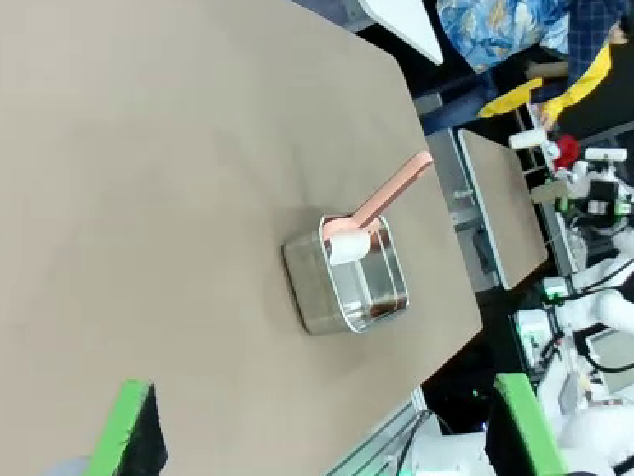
The spot at (73, 404): more than 0.2 m from the lens or not?
Answer:
yes
Work out how far the spot at (142, 327) is from the camera's viewpoint. Report lengths in m. Digits only.
Answer:
0.429
What distance is the spot at (283, 443) from the camera at in m? Digits only.
Answer:
0.528
How far apart, point to point, are the spot at (142, 327) and the spot at (73, 404) in m? Digits only.
Answer:
0.089
Which has the larger depth value, the spot at (385, 434) or the spot at (485, 150)?
Answer:
spot at (485, 150)
In this picture, how far from the camera is the spot at (173, 36) in m? Digits only.
Answer:
0.566
Please report the distance between the lens and the spot at (503, 335). Report lengths in m. Digits only.
Answer:
1.993
